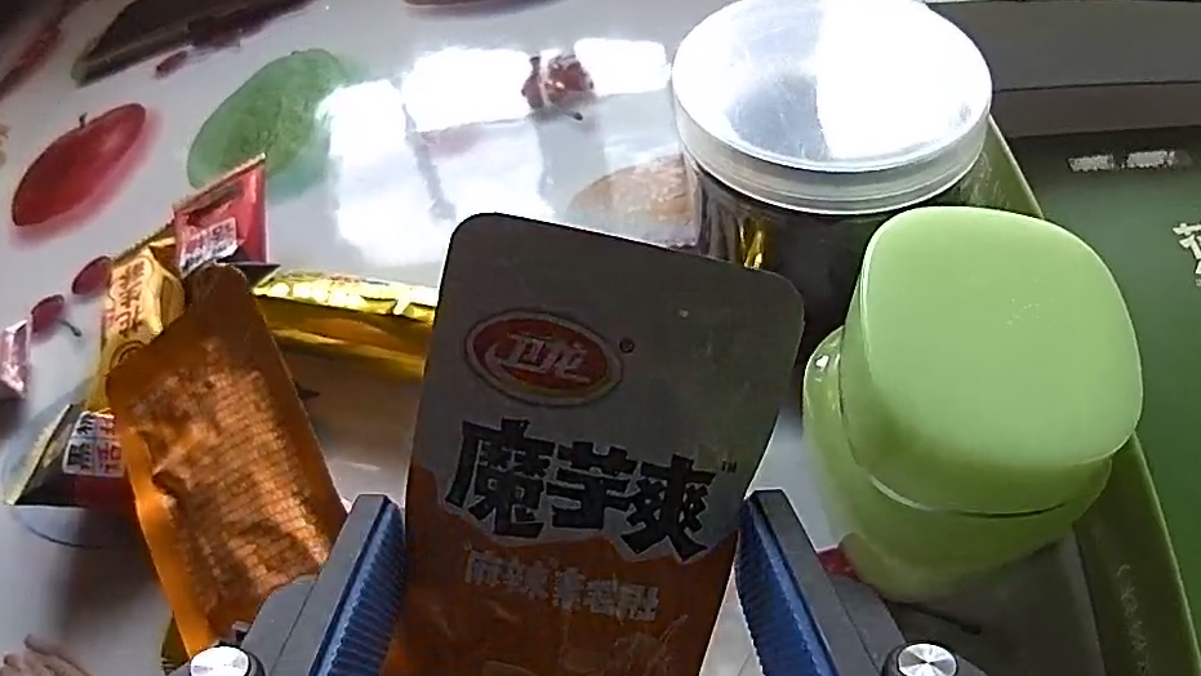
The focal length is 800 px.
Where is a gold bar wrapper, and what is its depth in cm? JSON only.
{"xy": [369, 320], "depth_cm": 19.3}
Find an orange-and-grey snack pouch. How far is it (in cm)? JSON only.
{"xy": [605, 385], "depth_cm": 11.0}
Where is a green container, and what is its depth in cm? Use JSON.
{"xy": [970, 403], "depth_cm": 10.0}
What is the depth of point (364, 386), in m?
0.206
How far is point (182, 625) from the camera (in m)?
0.146
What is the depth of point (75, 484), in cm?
17.9
